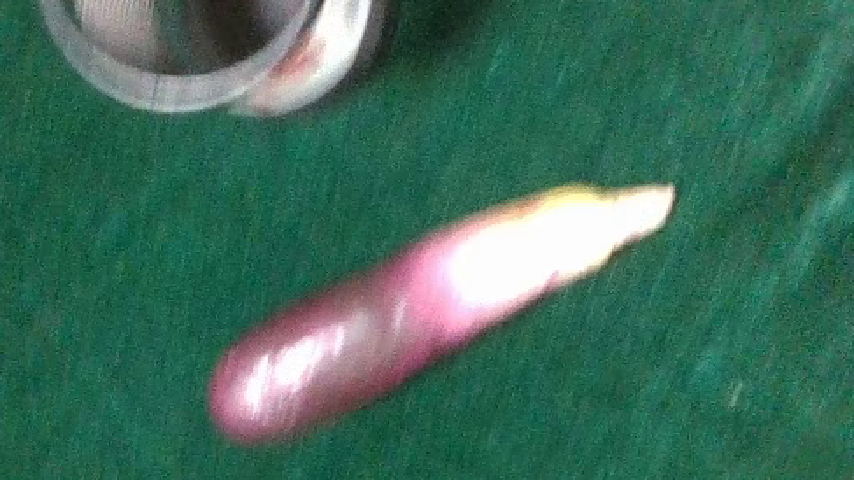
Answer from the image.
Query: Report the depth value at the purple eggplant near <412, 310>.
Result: Roughly 35.1 cm.
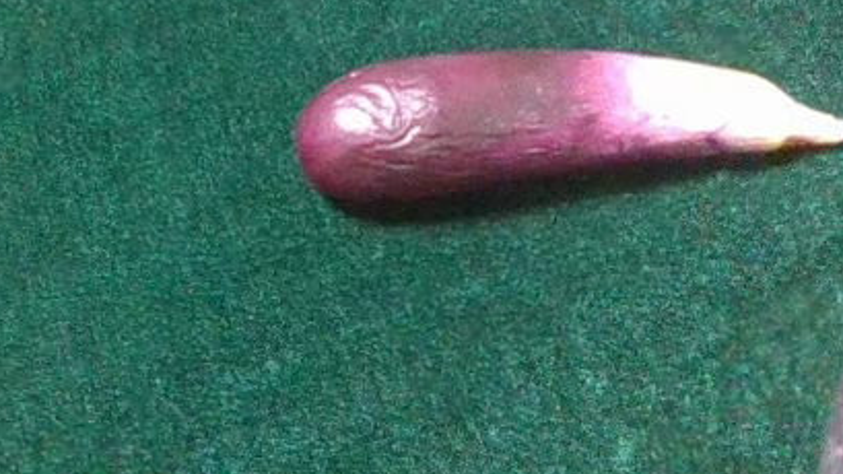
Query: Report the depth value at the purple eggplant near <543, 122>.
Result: Roughly 37.6 cm.
